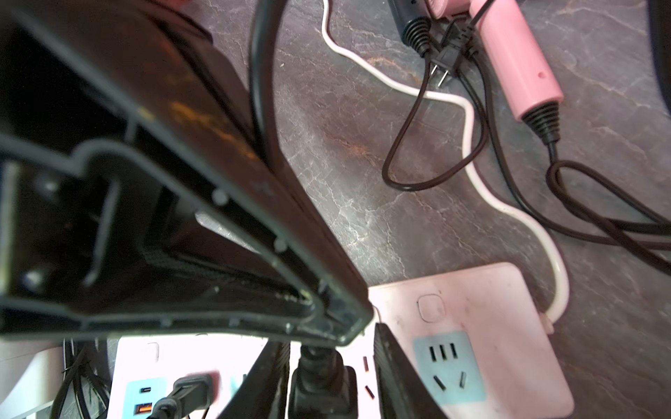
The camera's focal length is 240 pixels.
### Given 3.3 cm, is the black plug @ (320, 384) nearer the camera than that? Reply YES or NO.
NO

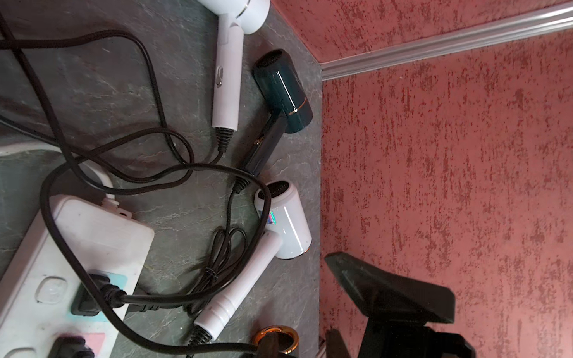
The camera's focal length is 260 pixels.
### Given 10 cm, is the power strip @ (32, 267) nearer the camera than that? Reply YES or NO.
NO

